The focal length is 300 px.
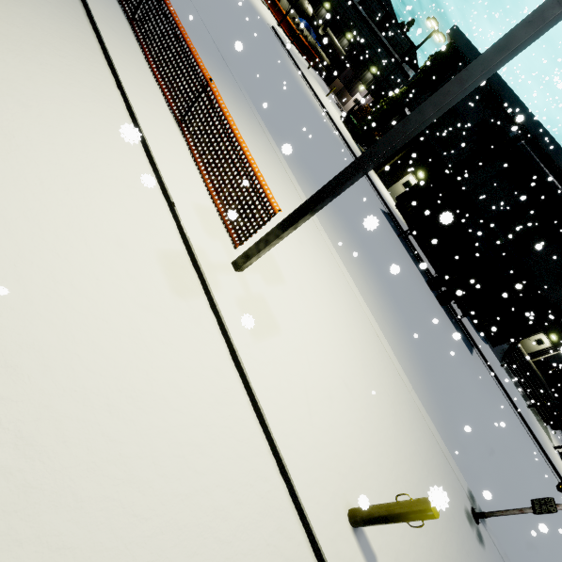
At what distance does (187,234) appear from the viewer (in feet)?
15.7

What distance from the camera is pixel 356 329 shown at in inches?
285

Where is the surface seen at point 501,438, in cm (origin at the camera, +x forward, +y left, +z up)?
(1313, -968, -690)

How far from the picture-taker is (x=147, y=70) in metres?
6.20

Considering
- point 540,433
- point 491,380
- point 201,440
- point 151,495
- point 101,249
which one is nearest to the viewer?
point 151,495

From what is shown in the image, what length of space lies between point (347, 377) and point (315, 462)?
2.02m

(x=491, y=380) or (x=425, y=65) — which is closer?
(x=491, y=380)

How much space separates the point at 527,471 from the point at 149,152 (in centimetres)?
1922

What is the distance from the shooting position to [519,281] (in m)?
22.3

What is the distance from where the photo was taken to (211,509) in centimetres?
298

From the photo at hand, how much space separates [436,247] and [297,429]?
18177 mm

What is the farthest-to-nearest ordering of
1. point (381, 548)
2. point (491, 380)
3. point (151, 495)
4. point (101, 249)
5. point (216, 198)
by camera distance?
point (491, 380)
point (216, 198)
point (381, 548)
point (101, 249)
point (151, 495)

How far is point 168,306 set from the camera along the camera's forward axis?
3823 mm

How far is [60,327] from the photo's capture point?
9.33 feet

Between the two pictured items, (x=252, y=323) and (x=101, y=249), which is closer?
(x=252, y=323)

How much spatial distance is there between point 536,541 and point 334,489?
1090 cm

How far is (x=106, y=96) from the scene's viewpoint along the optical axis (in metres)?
5.06

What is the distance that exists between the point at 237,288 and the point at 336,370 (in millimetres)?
2488

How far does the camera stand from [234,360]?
4126 millimetres

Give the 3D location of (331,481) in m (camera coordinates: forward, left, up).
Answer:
(4.13, -0.70, -2.74)

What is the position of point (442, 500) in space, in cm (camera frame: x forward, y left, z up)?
(254, -137, -185)

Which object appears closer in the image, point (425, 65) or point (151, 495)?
point (151, 495)

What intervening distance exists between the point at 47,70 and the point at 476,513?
11598 millimetres
